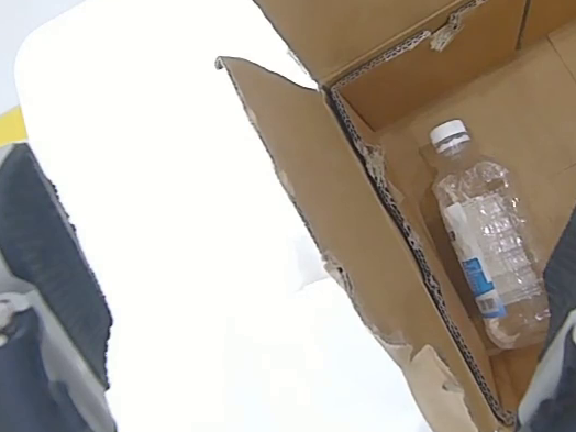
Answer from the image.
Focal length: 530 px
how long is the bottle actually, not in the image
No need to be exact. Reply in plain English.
The physical length of the bottle comes to roughly 185 mm.
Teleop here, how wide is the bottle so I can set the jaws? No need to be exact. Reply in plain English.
A grasp on the bottle requires a jaw opening of about 64 mm.
